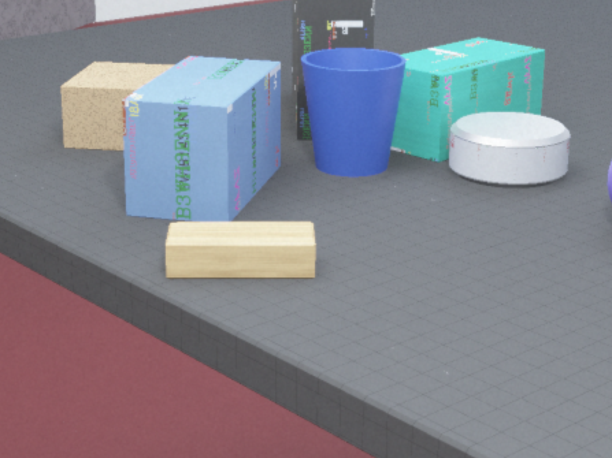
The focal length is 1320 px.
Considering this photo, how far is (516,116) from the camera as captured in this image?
97.3 centimetres

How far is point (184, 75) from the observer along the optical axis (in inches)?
35.30

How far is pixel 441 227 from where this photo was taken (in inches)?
33.32

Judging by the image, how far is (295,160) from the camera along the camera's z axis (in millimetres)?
984

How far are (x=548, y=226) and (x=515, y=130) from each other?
4.33 inches

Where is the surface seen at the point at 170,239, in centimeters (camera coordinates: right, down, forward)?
(-7.7, 0.6, 75.4)

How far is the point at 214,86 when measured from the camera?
2.847 ft

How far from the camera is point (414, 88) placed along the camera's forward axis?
3.218 ft

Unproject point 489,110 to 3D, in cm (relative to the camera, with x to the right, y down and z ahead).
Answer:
(14.0, -9.1, 101.1)

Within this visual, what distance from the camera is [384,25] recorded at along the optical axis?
1.49 metres

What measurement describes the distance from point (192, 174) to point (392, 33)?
0.65 metres

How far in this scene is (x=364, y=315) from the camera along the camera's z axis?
0.71 m

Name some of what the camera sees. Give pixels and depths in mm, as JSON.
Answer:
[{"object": "cup", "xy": [352, 108], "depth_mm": 923}, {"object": "box", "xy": [201, 138], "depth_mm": 831}, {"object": "can", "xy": [508, 149], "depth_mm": 912}]

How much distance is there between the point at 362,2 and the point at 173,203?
251 millimetres

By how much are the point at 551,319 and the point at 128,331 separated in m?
2.16
